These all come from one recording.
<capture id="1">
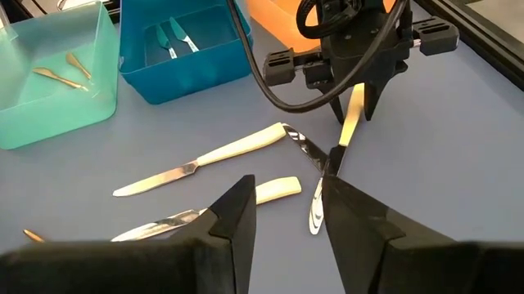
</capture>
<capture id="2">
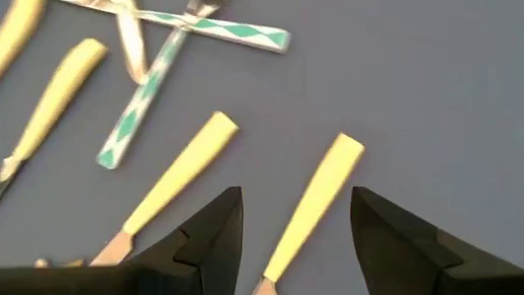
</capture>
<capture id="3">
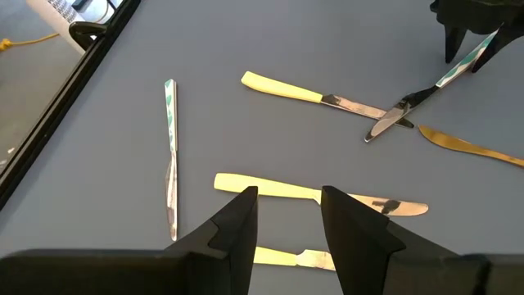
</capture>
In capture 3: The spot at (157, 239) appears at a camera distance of 289 mm.
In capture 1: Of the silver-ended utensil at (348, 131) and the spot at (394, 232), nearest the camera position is the spot at (394, 232).
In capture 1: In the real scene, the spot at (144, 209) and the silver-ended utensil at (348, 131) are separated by 247 mm, point to point.
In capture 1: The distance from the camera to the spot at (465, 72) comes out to 348 mm.
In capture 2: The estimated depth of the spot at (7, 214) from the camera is 263 mm.
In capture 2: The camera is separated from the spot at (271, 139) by 241 mm.
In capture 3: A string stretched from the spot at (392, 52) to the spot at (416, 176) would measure 169 mm.
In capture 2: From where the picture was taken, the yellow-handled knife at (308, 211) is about 223 mm away.
